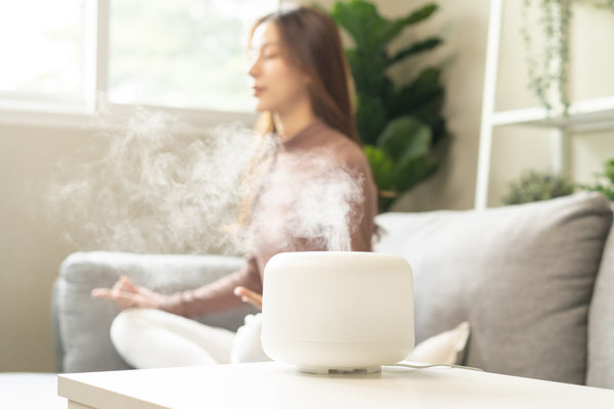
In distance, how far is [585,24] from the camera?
8.81 ft

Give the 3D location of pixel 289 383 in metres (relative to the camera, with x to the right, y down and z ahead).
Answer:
(-0.02, 0.19, 0.78)

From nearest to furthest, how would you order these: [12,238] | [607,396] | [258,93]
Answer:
[607,396], [258,93], [12,238]

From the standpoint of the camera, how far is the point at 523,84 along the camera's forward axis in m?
2.82

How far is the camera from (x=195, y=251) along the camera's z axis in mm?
2943

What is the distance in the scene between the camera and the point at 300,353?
84cm

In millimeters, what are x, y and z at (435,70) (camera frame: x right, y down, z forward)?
(561, -588, 3271)

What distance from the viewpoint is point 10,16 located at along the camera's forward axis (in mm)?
2920

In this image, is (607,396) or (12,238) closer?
(607,396)

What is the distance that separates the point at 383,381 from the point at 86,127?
92.5 inches

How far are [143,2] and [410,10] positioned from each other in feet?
4.27

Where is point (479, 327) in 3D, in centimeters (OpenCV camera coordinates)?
(38, 27, 165)

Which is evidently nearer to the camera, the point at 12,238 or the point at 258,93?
the point at 258,93

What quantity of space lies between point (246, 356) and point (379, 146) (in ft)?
5.81

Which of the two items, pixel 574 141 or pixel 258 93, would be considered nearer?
pixel 258 93

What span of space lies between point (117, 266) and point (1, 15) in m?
1.37

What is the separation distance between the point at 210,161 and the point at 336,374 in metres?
1.07

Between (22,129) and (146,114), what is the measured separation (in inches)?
28.5

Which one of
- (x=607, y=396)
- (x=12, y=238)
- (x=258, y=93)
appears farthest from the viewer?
(x=12, y=238)

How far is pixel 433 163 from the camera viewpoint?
3.13 meters

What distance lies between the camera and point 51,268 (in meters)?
2.81

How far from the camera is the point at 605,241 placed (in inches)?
62.8

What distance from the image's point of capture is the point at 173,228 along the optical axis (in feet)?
8.13
